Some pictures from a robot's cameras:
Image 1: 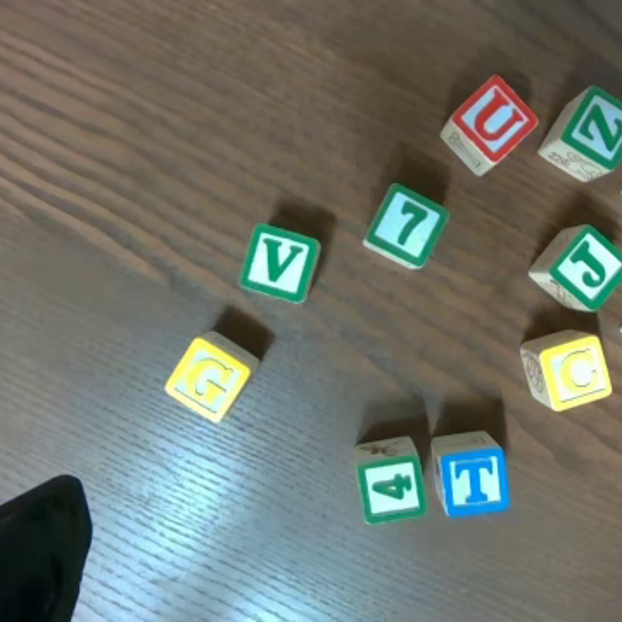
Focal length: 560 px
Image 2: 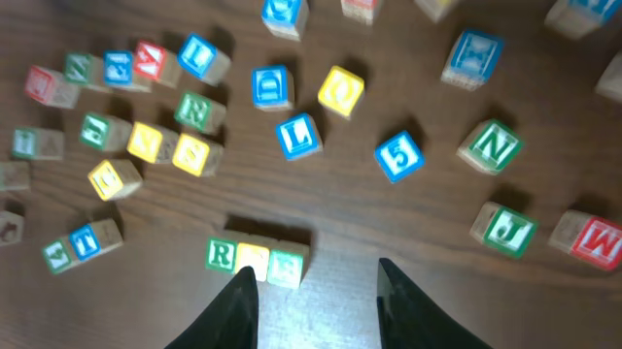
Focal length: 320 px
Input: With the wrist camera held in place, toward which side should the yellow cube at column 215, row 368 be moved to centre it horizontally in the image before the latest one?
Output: right
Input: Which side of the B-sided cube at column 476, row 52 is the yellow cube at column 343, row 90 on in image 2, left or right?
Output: left
